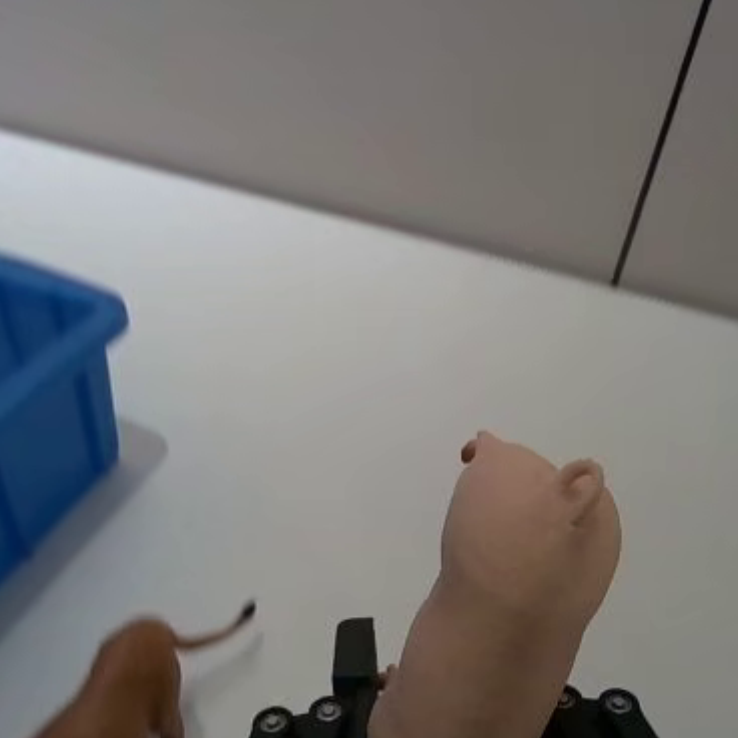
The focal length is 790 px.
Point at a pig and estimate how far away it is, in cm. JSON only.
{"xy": [508, 580], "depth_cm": 12.2}
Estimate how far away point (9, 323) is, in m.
0.294
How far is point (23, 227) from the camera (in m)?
0.446
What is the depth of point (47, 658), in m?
0.249
